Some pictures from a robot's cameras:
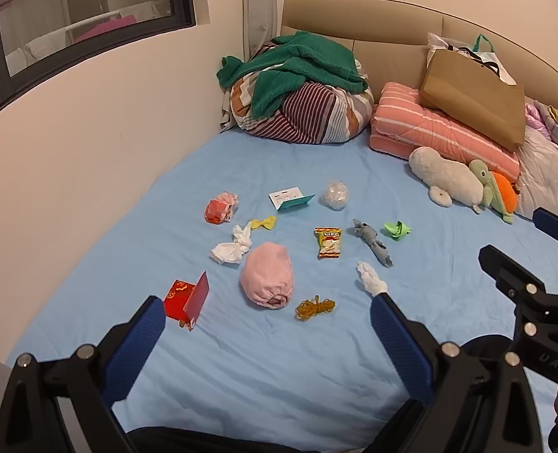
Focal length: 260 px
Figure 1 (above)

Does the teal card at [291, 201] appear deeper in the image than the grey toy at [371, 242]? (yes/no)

yes

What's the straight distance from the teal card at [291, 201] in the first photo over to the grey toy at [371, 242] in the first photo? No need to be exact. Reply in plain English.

I get 226mm.

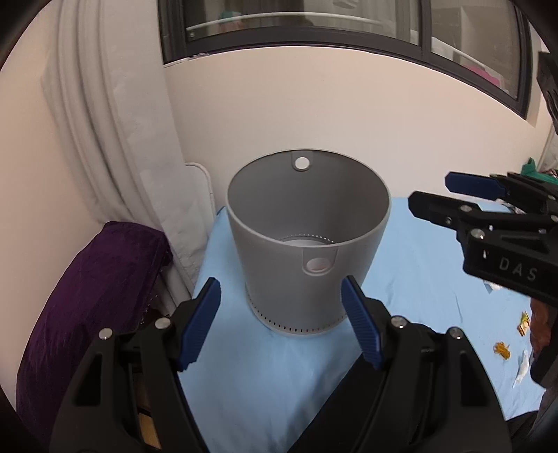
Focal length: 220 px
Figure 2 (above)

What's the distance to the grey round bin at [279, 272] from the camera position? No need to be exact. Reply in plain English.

Around 236mm.

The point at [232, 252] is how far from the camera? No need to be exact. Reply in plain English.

Roughly 554mm from the viewpoint.

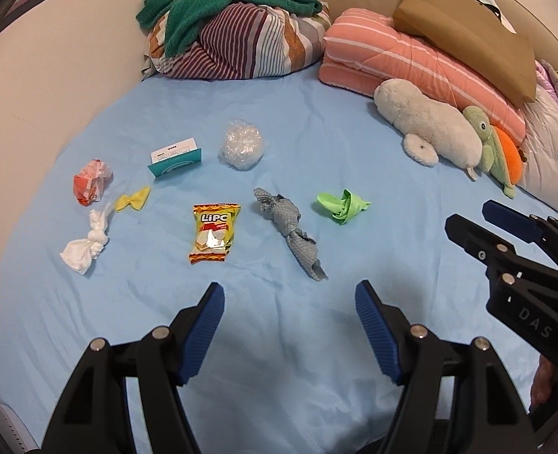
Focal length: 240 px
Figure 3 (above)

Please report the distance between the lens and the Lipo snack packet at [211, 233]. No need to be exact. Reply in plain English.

Its depth is about 287mm.

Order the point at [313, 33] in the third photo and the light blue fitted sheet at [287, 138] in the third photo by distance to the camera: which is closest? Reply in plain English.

The light blue fitted sheet at [287, 138] in the third photo, by the look of it.

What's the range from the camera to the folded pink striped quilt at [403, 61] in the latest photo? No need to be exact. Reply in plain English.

About 379mm from the camera.

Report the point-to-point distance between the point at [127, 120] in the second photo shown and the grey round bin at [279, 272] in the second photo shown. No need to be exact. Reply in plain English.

I get 454mm.

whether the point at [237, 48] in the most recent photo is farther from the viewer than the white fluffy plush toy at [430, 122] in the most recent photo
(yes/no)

yes

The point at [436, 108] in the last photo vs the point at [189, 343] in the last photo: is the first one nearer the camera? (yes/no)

no

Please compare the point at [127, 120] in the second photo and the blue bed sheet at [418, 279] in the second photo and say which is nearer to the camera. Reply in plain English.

The point at [127, 120] in the second photo is nearer the lens.

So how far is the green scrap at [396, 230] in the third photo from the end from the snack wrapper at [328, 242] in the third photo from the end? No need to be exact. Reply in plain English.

The distance is about 166mm.

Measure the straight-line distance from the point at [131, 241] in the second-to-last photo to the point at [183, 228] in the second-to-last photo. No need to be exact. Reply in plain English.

About 168mm, straight-line.

